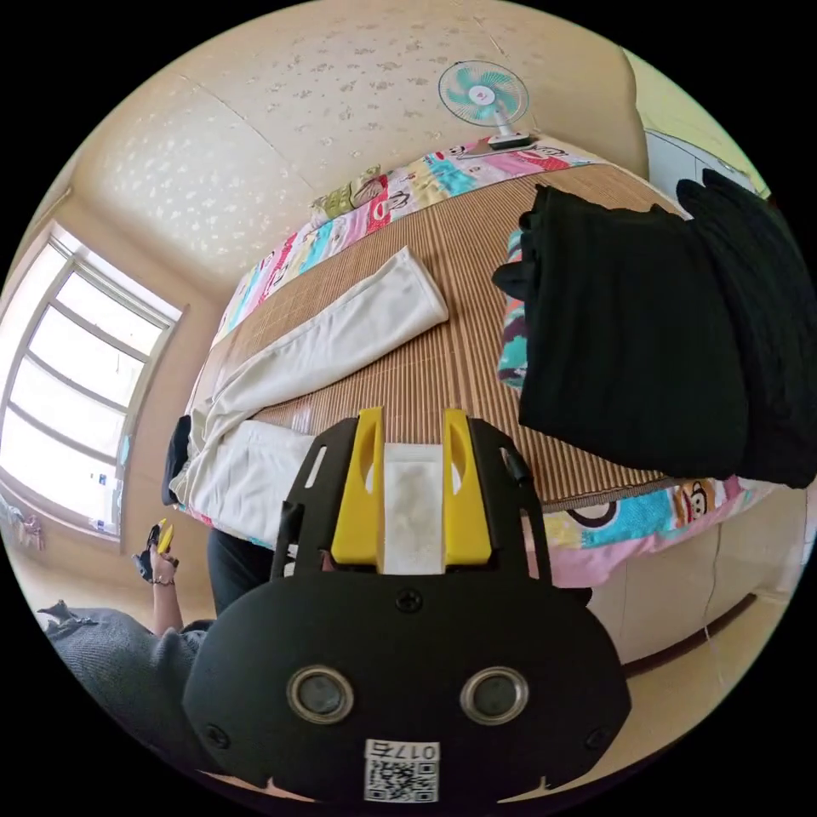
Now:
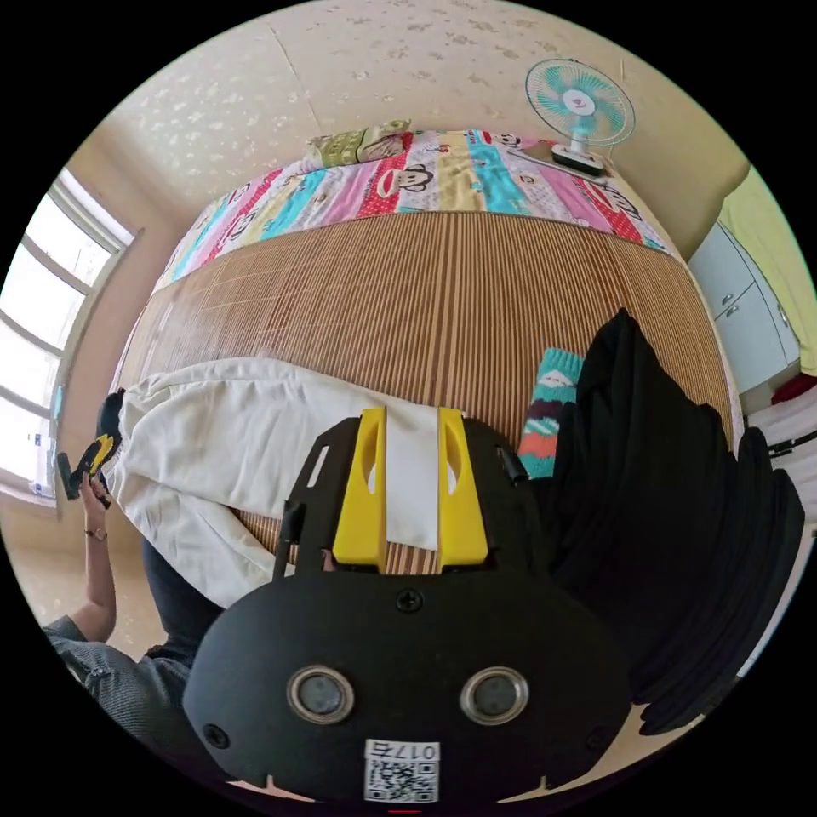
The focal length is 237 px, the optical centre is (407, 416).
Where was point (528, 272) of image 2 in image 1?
[487, 215]
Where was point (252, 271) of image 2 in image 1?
[299, 293]
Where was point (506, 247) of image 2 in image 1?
[469, 210]
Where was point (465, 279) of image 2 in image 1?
[446, 235]
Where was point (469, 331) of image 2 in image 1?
[456, 256]
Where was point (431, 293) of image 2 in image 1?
[426, 250]
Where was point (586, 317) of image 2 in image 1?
hidden
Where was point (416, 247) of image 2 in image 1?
[410, 233]
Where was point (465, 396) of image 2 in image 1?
[464, 285]
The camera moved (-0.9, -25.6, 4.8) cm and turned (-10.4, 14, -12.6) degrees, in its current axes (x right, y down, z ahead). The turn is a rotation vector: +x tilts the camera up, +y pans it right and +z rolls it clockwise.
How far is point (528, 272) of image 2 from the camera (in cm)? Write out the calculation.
Match in image 1: (487, 215)
Lens distortion: too large to triangulate
Depth ~ 33.2 cm
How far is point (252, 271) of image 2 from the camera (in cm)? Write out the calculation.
Match in image 1: (299, 293)
Lens distortion: too large to triangulate
Depth ~ 47.6 cm
